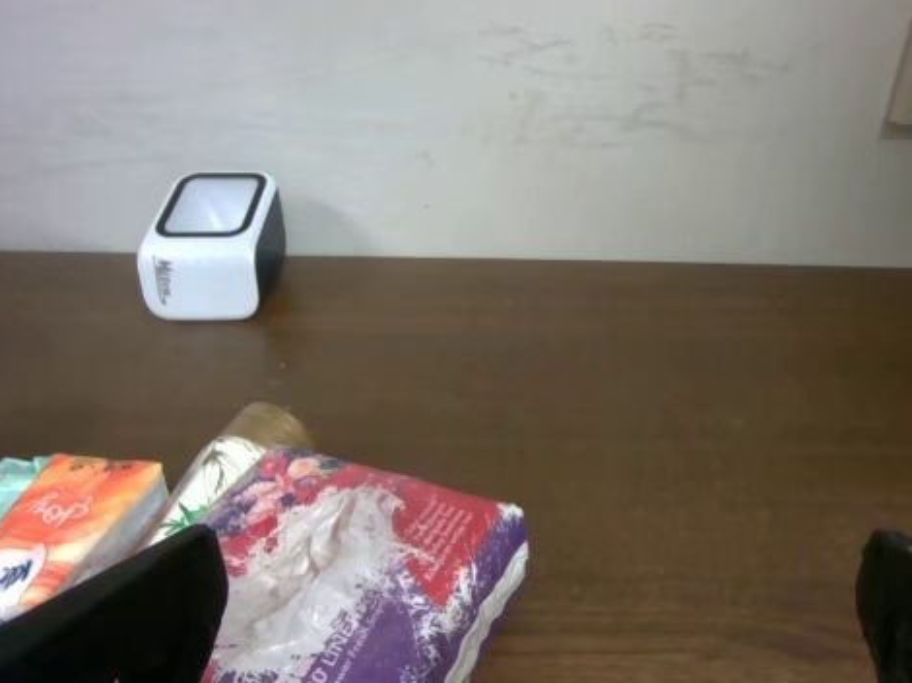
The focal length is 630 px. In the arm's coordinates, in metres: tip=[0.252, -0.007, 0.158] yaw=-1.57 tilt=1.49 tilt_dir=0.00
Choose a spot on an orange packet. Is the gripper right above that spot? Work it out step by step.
Orange packet: pixel (59, 538)
Where the gripper would land: below the image
Offset right in the image ≈ -0.180 m
Offset up in the image ≈ 0.102 m
Image right, in the arm's axes = (cos(yaw), sin(yaw)) = (cos(-1.57), sin(-1.57)) = (0.001, -1.000)
Image up, in the arm's axes = (-sin(yaw), cos(yaw)) = (1.000, 0.001)
Move = offset right × image right + offset up × image up = -0.180 × (0.001, -1.000) + 0.102 × (1.000, 0.001) = (0.102, 0.180) m
New position = tip + move = (0.252, -0.007) + (0.102, 0.180) = (0.354, 0.173) m
Distance to move = √(0.102² + 0.180²) = 0.207 m
Lined up (within 0.02 m)? 0.207 ≥ 0.02, so no
